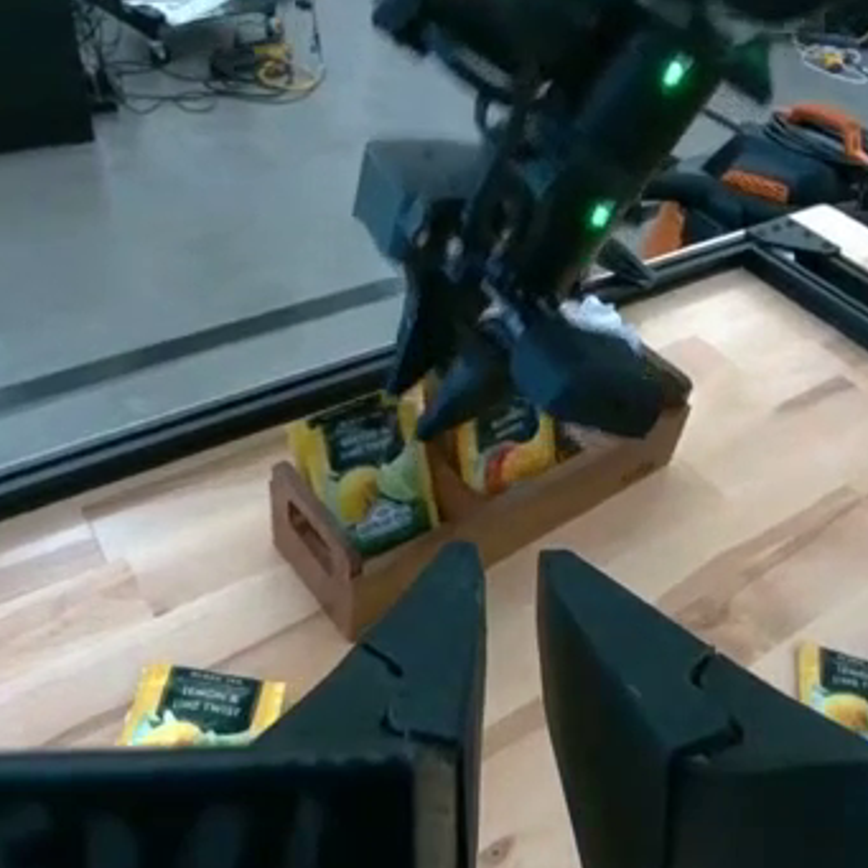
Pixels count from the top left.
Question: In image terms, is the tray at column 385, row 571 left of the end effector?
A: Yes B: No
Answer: A

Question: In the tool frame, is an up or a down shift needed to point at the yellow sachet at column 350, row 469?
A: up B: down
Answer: B

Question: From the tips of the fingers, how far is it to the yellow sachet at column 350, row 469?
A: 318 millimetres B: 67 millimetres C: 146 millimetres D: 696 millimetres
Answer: A

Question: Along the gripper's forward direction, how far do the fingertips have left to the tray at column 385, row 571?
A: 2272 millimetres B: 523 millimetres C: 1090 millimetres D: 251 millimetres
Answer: D

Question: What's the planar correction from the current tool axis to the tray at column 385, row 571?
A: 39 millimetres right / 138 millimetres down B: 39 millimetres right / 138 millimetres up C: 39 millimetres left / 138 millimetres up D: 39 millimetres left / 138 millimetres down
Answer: D

